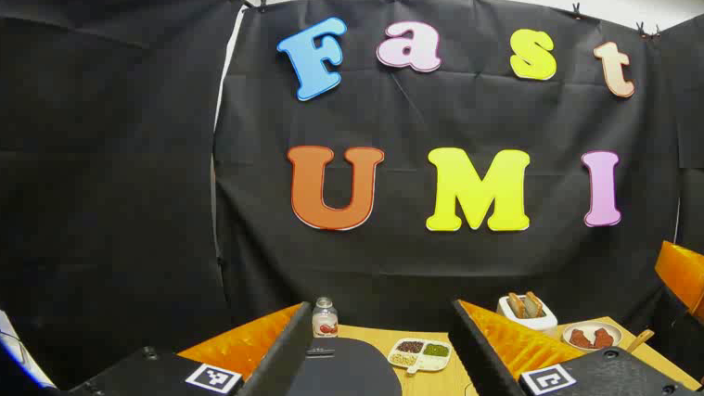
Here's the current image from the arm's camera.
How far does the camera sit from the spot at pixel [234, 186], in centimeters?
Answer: Approximately 101 centimeters.
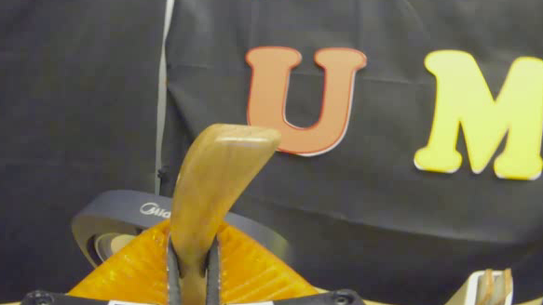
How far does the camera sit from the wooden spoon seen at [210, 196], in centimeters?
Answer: Approximately 10 centimeters.
